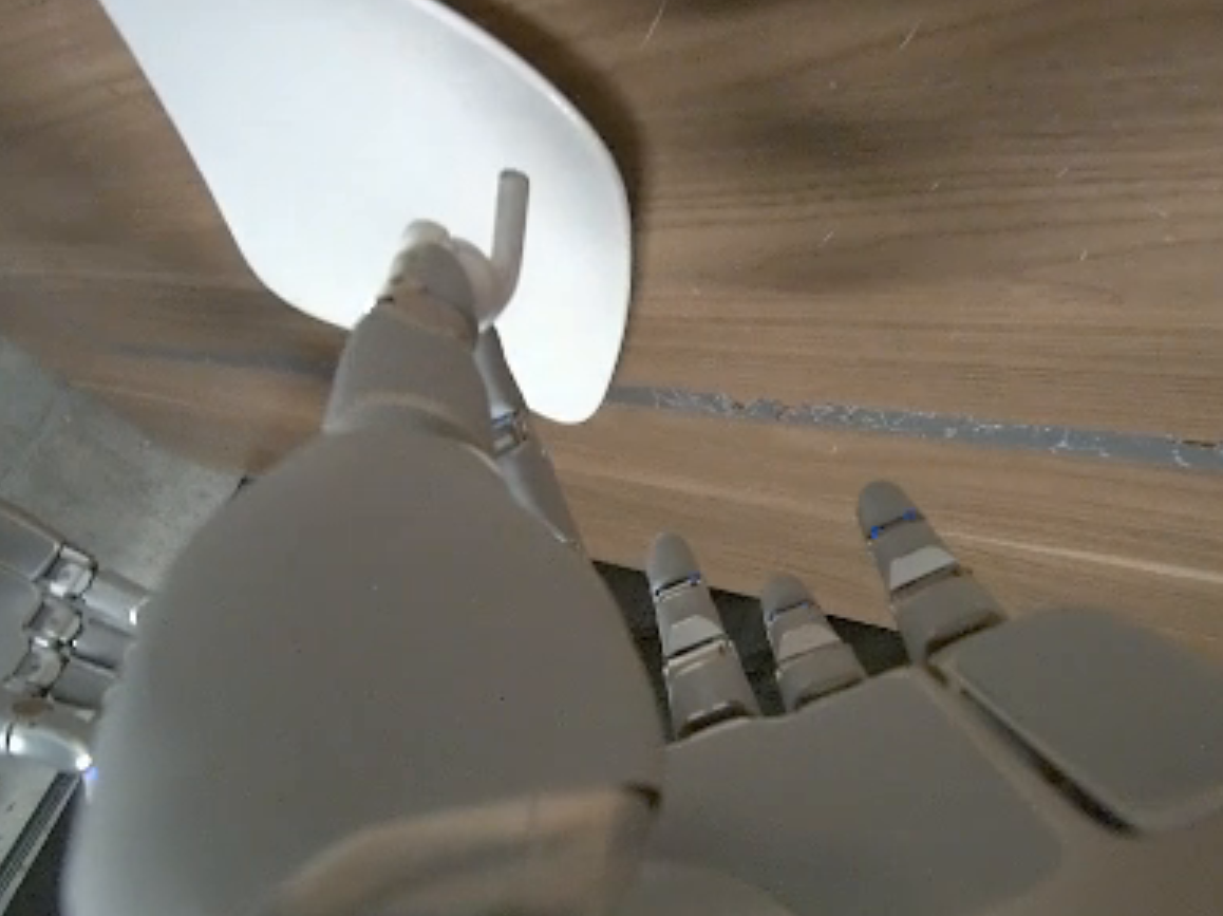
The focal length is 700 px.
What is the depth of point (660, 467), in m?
0.462
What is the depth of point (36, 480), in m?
0.829
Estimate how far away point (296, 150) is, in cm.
29.7
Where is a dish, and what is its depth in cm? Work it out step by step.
Location: (356, 112)
Edge pixels: (115, 28), (627, 284)
Apparent size = sqrt((627 - 115)^2 + (284 - 28)^2) = 572 px
True size ≈ 21.3 cm
Depth = focal length * true size / apparent size = 700 * 21.3 / 572 = 26.1 cm
